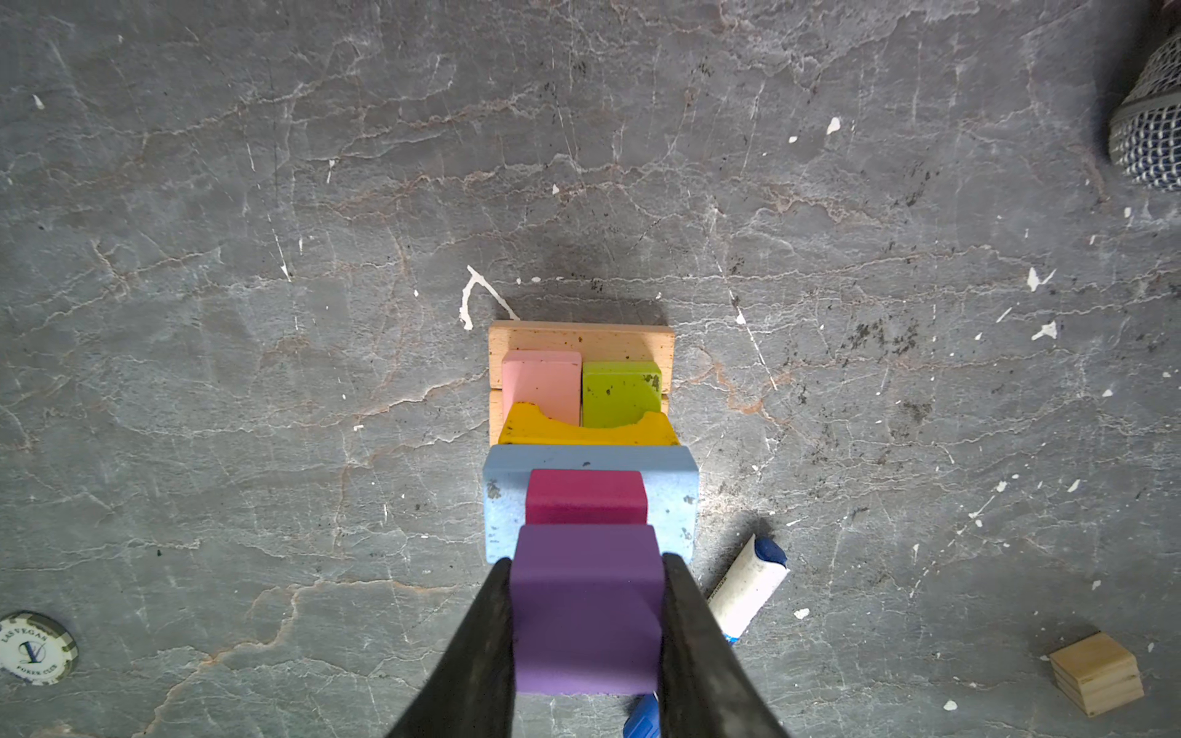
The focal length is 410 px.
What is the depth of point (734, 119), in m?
0.162
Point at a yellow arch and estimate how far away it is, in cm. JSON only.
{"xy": [588, 437], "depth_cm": 13.4}
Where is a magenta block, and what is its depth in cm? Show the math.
Location: (585, 495)
Opposite edges: (526, 497), (646, 497)
Size in the image = 646 - 526 = 120 px
True size ≈ 3.0 cm
Distance from the camera = focal length * true size / size in the image = 410 * 3.0 / 120 = 10.2 cm
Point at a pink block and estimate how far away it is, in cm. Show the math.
Location: (540, 383)
Opposite edges: (501, 386), (580, 388)
Size in the image = sqrt((580 - 501)^2 + (388 - 386)^2) = 79 px
True size ≈ 2.9 cm
Distance from the camera = focal length * true size / size in the image = 410 * 2.9 / 79 = 15.1 cm
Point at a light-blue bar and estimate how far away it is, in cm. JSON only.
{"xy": [671, 505], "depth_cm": 11.7}
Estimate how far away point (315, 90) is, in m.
0.156
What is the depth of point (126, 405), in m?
0.184
